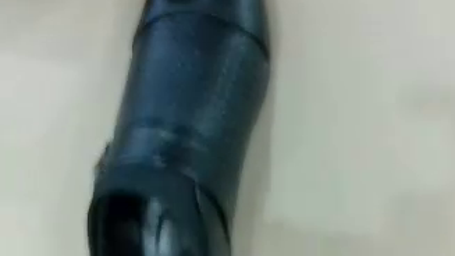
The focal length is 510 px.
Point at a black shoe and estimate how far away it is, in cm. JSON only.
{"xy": [162, 209], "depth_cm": 23.2}
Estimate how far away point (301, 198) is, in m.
0.307
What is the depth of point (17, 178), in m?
0.379
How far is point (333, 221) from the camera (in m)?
0.302
